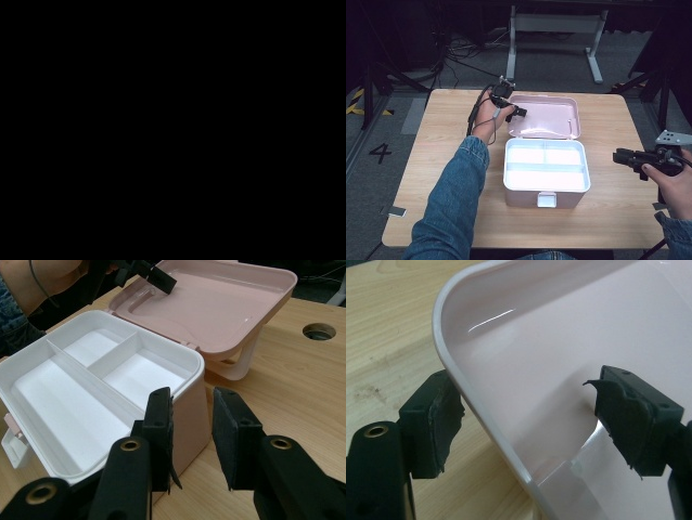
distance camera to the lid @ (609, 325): 0.159 meters
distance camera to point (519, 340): 0.134 meters
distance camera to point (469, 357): 0.122 meters
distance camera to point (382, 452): 0.061 meters
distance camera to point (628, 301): 0.168 meters
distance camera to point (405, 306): 0.224 meters
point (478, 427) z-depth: 0.199 meters
